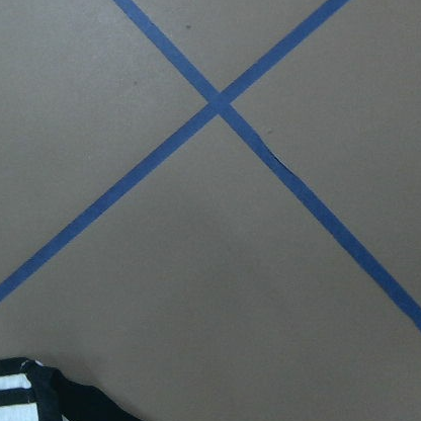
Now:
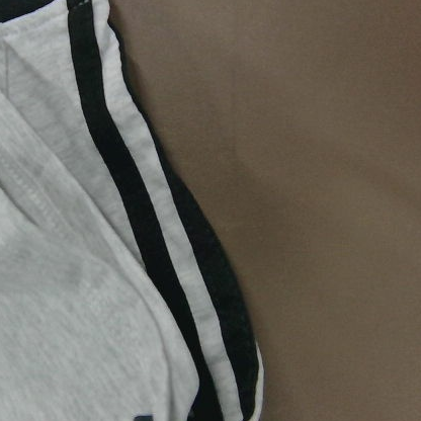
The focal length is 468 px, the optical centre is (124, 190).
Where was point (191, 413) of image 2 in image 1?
out of view
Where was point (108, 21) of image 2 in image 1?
out of view
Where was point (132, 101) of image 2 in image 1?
out of view
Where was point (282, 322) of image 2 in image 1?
out of view
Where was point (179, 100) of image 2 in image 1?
out of view
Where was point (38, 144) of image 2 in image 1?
out of view
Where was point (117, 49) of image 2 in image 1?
out of view
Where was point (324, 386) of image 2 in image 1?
out of view
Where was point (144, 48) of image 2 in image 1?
out of view
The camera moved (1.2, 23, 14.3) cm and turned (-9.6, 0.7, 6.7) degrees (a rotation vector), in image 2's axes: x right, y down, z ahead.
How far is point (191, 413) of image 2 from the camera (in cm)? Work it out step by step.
Same point in image 1: out of view, so can't triangulate
Depth by eye ≈ 18.9 cm
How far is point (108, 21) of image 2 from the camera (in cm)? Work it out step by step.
Same point in image 1: out of view, so can't triangulate
Depth by eye ≈ 18.9 cm
